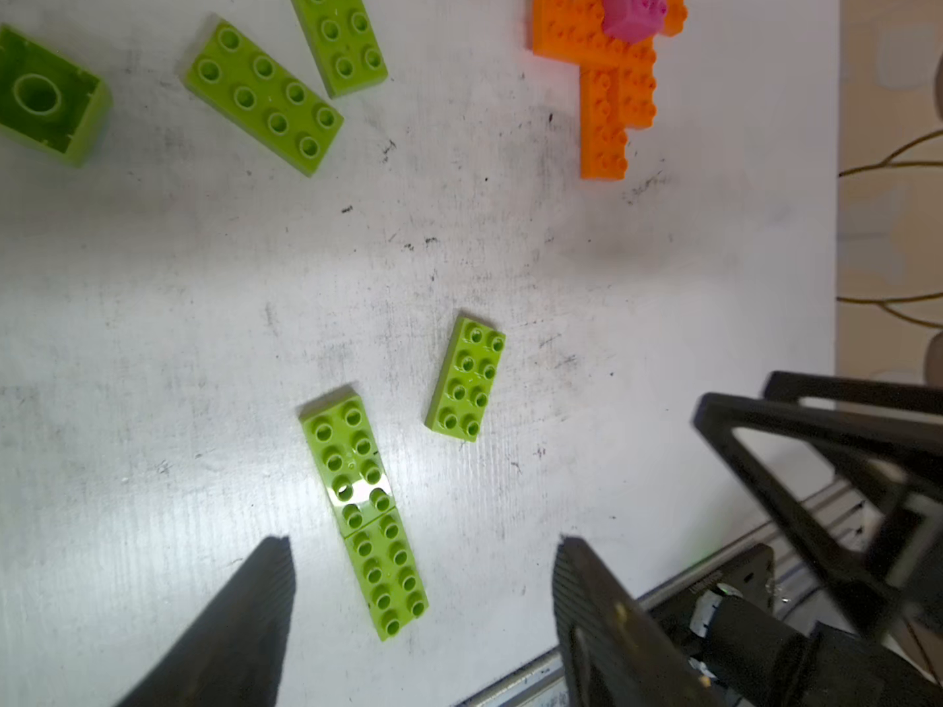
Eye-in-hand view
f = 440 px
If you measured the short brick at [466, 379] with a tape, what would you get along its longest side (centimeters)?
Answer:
6.2 cm
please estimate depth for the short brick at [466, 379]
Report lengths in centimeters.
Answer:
25.4 cm
